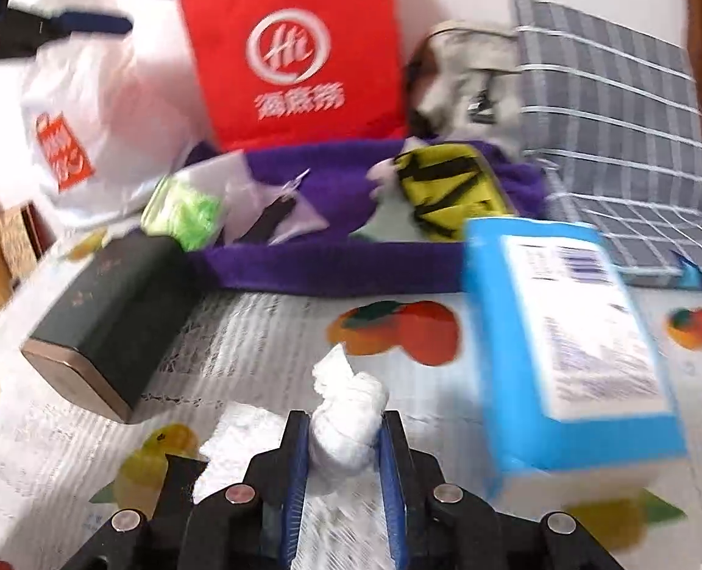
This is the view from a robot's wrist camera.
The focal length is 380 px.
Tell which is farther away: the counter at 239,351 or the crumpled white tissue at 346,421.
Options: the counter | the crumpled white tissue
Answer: the counter
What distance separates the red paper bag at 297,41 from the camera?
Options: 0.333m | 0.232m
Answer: 0.333m
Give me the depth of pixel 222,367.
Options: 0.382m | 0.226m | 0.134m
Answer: 0.226m
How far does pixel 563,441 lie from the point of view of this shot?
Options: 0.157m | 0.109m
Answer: 0.109m
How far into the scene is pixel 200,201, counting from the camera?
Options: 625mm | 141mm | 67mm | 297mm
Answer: 297mm
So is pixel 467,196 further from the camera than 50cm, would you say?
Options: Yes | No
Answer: No
